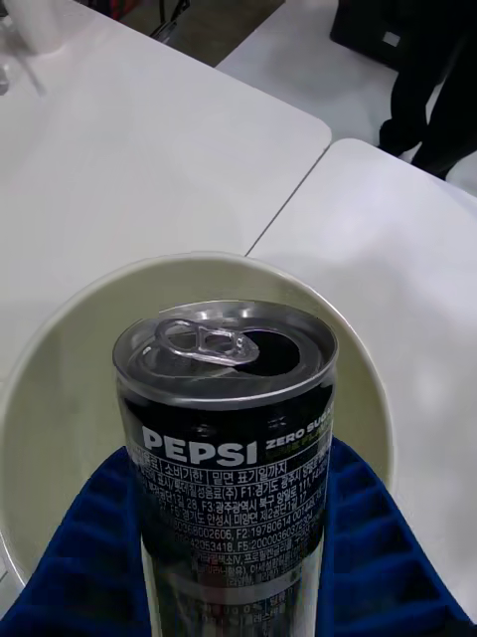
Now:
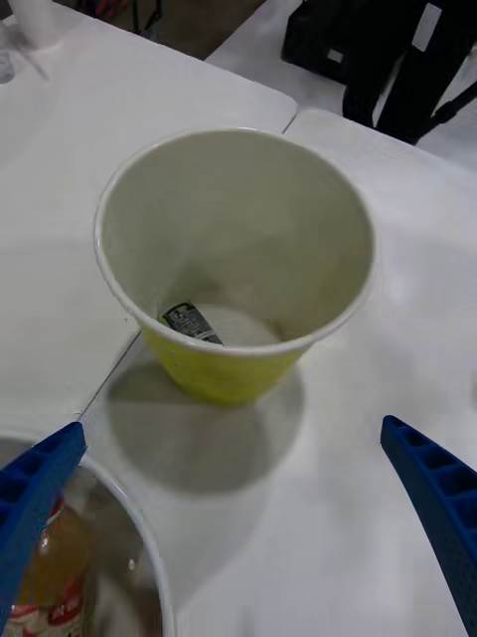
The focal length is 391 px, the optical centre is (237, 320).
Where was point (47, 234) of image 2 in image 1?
[20, 294]
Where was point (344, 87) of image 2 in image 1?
[396, 74]
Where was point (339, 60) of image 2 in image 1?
[395, 43]
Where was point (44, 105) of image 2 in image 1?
[36, 126]
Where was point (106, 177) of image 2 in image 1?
[95, 223]
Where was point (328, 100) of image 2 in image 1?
[378, 89]
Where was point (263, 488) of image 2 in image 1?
out of view
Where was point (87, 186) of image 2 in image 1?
[72, 234]
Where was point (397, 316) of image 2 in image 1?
[421, 429]
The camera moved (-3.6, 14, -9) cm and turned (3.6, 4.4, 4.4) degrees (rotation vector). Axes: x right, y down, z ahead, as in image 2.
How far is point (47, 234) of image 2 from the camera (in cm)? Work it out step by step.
Match in image 1: (20, 294)
Lens distortion: small
Corrected for the turn = (20, 294) rotated by (-3.6, -4.4, -4.4) degrees = (-21, 337)
Shift in y = 337 - 234 = 103 px
Pixels from centre = 337 - 320 = 17 px
Depth = (focal length * move down - pixels from centre * move ahead) / shift = (391 * 14 - 17 * (-9)) / 103 = (5474 - (-153)) / 103 = 5627 / 103 = 54.6 cm
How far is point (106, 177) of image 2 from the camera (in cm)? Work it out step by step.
Match in image 1: (95, 223)
Lens distortion: small
Corrected for the turn = (95, 223) rotated by (-3.6, -4.4, -4.4) degrees = (56, 259)
Shift in y = 259 - 177 = 82 px
Pixels from centre = 259 - 320 = -61 px
Depth = (focal length * move down - pixels from centre * move ahead) / shift = (391 * 14 - (-61) * (-9)) / 82 = (5474 - 549) / 82 = 4925 / 82 = 60.1 cm
